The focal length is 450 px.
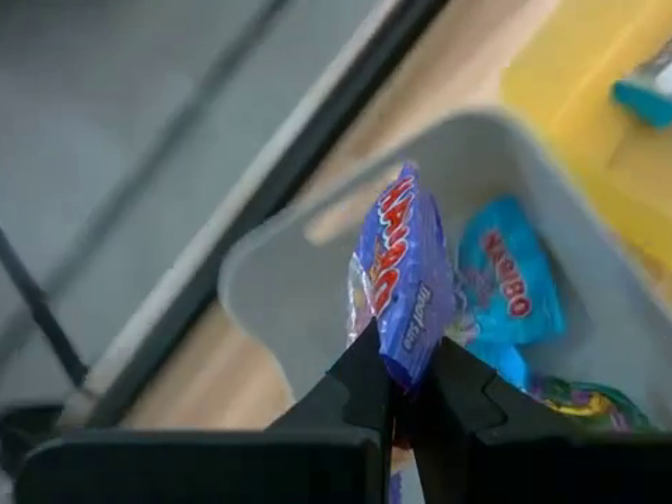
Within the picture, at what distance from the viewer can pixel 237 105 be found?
1448 millimetres

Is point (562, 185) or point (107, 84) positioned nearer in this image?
point (562, 185)

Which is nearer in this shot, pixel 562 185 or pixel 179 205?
pixel 562 185

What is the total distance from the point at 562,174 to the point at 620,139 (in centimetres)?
10.1

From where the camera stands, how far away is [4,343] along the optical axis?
1.608 meters

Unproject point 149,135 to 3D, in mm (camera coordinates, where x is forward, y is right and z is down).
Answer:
(1576, -636, -399)

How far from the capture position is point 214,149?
144.1cm

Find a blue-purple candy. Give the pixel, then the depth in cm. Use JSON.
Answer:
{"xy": [398, 273], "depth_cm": 8.6}

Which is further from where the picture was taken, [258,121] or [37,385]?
[37,385]

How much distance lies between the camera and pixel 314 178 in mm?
283

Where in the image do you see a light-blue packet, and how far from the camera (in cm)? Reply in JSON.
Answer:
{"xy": [508, 286], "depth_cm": 20.6}

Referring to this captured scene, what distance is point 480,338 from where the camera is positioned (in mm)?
205

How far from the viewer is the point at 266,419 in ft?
0.844

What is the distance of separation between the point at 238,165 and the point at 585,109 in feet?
4.111

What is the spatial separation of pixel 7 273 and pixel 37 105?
68.1 cm

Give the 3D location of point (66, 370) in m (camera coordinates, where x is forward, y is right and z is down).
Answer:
(1.466, -0.855, 0.376)

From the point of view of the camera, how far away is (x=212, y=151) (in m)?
1.445

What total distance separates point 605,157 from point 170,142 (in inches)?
59.48

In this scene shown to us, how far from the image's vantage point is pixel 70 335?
58.78 inches
